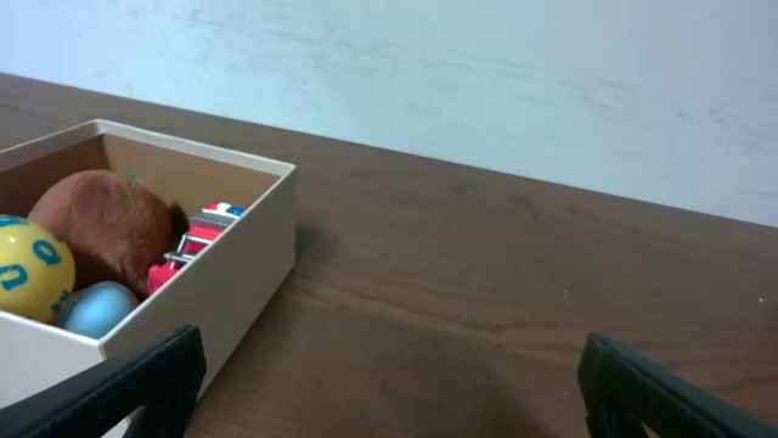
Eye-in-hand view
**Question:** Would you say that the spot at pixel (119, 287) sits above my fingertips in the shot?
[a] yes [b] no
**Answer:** [a]

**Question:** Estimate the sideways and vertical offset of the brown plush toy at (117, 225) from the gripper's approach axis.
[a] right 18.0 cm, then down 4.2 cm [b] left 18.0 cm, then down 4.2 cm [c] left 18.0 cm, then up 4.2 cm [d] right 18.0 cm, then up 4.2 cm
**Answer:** [b]

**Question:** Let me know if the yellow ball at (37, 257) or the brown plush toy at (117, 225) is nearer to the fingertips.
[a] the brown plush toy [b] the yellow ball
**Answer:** [b]

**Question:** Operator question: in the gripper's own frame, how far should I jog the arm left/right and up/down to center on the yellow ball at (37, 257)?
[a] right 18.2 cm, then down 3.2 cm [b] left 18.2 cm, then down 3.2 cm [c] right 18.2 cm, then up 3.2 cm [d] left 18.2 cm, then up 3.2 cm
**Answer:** [b]

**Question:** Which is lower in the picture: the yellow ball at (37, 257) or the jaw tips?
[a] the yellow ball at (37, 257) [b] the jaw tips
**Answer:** [b]

